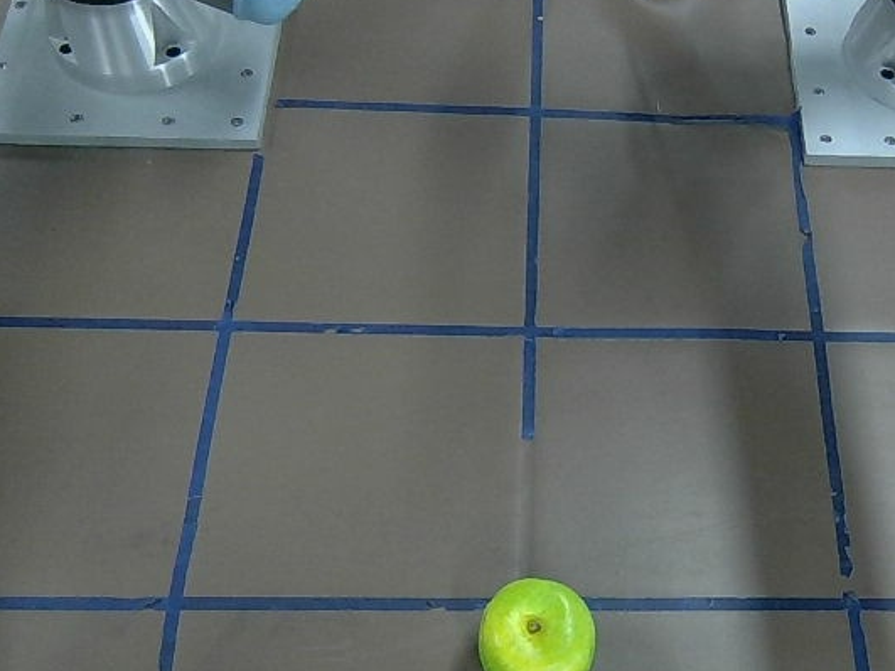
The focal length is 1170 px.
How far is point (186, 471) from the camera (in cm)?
89.8
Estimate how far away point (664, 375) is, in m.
0.953
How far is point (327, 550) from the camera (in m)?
0.866
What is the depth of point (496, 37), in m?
1.142
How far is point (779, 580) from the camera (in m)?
0.869
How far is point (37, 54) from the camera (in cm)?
108.6
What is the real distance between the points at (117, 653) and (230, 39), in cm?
58.9
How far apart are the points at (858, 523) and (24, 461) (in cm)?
63.8
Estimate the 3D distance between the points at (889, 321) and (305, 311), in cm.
48.9
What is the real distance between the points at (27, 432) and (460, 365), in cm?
33.5
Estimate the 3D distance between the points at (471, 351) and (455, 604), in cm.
21.7
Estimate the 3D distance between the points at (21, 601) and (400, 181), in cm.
46.1
